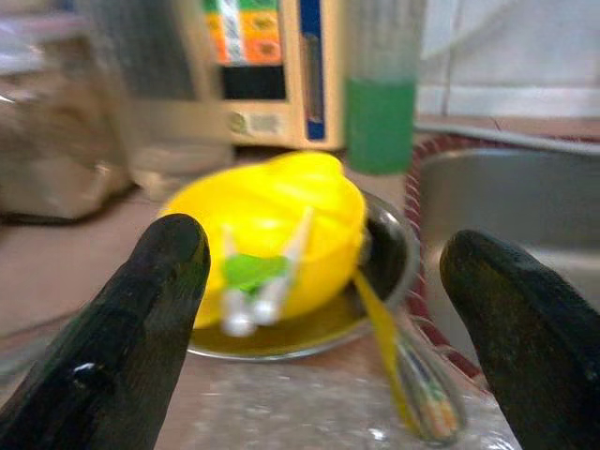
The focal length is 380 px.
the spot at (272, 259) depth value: 160 millimetres
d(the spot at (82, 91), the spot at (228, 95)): 117 millimetres
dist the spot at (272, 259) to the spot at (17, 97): 213 millimetres
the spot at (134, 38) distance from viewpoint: 260 millimetres
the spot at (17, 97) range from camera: 241 millimetres
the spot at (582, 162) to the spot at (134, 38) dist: 427 millimetres
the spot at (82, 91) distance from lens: 267 millimetres
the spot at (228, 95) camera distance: 338 millimetres
